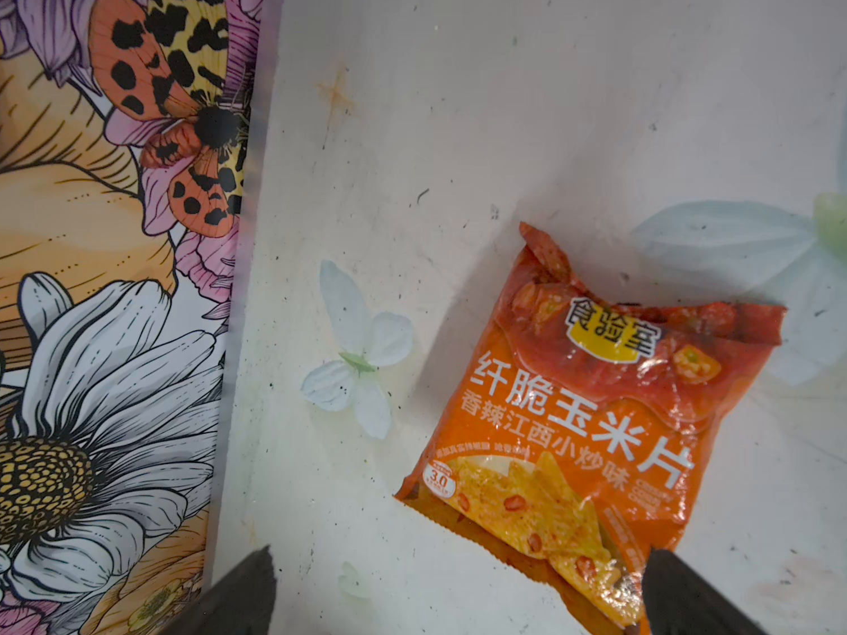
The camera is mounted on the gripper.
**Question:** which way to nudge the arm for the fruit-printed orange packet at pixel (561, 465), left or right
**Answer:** Right

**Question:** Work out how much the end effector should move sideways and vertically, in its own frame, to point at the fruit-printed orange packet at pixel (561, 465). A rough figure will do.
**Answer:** 4 centimeters right; 2 centimeters down

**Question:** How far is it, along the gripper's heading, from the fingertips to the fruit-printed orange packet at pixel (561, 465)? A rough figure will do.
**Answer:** ~6 centimeters

